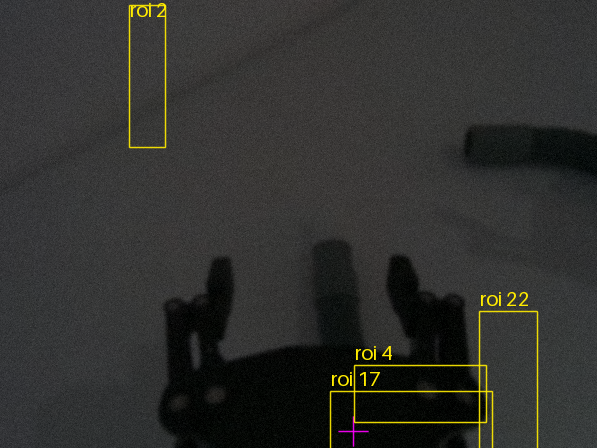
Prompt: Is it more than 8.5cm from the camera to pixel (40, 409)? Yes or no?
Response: Yes

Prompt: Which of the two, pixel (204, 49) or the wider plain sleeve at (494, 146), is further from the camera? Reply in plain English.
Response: Of the two, pixel (204, 49) and the wider plain sleeve at (494, 146), the farther is pixel (204, 49).

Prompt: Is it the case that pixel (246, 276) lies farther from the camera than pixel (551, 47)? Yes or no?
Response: No

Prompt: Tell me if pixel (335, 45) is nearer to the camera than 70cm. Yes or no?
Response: Yes

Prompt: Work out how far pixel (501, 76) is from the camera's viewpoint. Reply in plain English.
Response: Pixel (501, 76) sits 35.6cm from the camera.

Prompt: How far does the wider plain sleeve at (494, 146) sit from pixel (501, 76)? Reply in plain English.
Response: The segment joining pixel (501, 76) and the wider plain sleeve at (494, 146) has a length of 13.5cm.

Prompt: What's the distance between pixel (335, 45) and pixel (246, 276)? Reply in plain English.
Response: Going straight from pixel (335, 45) to pixel (246, 276) covers 29.3cm.

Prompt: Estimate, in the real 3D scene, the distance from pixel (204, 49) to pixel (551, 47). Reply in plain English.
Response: The actual distance between pixel (204, 49) and pixel (551, 47) is close to 35.4cm.

